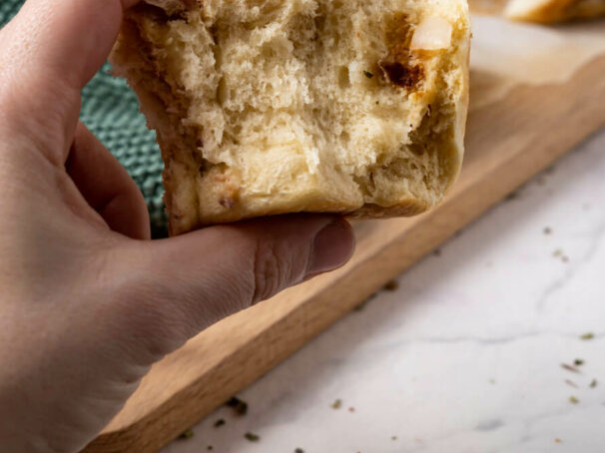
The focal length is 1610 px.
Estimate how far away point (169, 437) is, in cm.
37.1
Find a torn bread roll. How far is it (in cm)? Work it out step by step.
Position in the image: (301, 88)
Edge pixels: (139, 95), (466, 79)
Size in the image = sqrt((466 - 139)^2 + (95 - 79)^2) = 327 px
Actual size ≈ 6.7 cm
Depth = focal length * actual size / size in the image = 1610 * 6.7 / 327 = 33.0 cm
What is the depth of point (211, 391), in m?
0.38
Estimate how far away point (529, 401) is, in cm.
38.0
